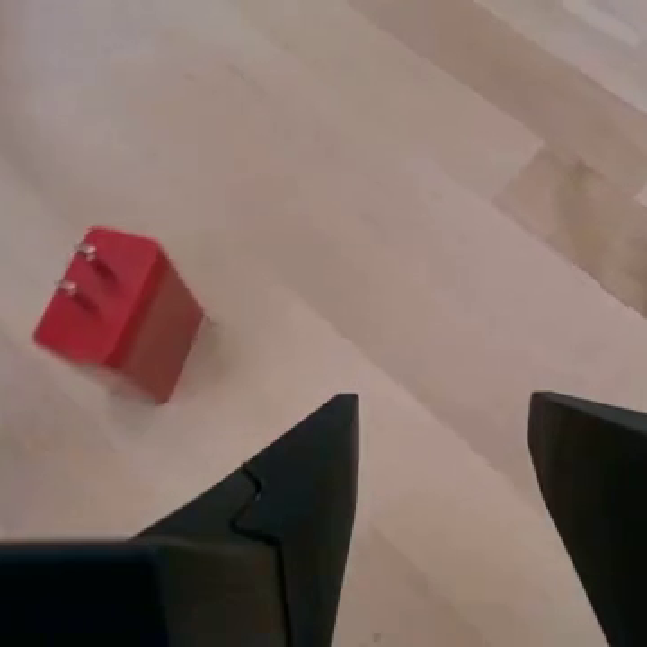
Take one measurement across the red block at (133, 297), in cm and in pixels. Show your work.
Real span ≈ 4.4 cm
Endpoints: (101, 365), (158, 245)
Span in pixels = √((158 - 101)² + (365 - 245)²) = 133 px
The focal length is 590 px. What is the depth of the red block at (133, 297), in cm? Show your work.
Distance = focal length × real span / span in pixels = 590 × 4.4 / 133 = 19.5 cm
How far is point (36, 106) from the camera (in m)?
0.291
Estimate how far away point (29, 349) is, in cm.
24.2
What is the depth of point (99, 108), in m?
0.291
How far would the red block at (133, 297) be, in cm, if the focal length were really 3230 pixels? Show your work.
Distance = focal length × real span / span in pixels = 3230 × 4.4 / 133 = 106.9 cm
